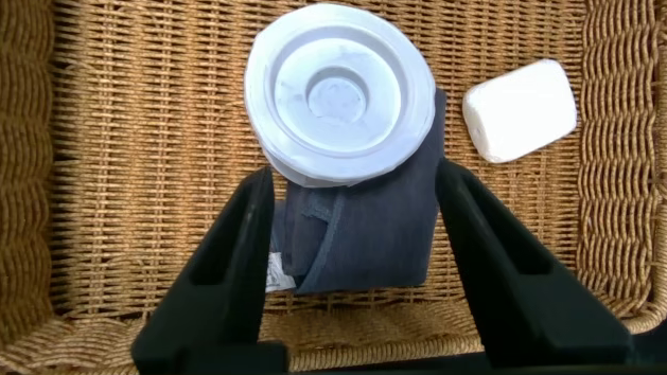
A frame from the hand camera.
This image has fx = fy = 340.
Of the spot at 44,160 and the spot at 543,147, the camera is farther from the spot at 543,147.
As far as I can tell, the spot at 349,338 is 7.6 in from the camera.
From the camera's viewpoint, the farther of the spot at 567,58 and the spot at 59,315 is the spot at 567,58.
From where the picture was taken, the spot at 340,197 is about 7.8 in away.
